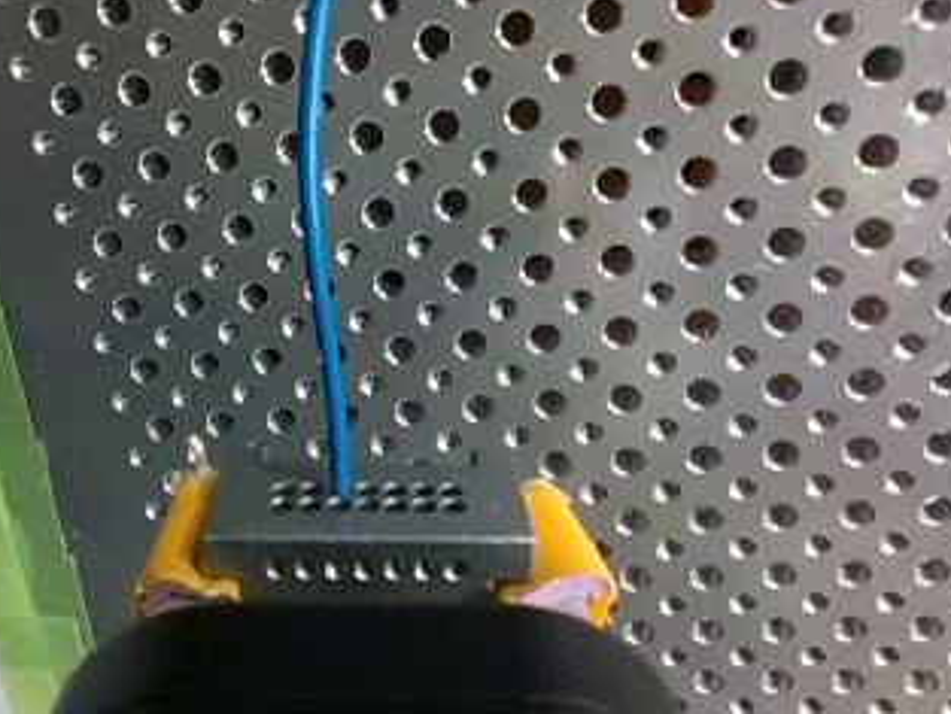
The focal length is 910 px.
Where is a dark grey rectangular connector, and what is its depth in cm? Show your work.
Pixel: (426, 539)
Edges: (204, 531), (529, 528)
Size in the image = sqrt((529 - 204)^2 + (531 - 528)^2) = 325 px
Real size: about 3.9 cm
Distance = focal length * real size / size in the image = 910 * 3.9 / 325 = 10.9 cm
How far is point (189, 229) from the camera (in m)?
0.257
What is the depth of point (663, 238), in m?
0.234
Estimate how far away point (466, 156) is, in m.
0.234
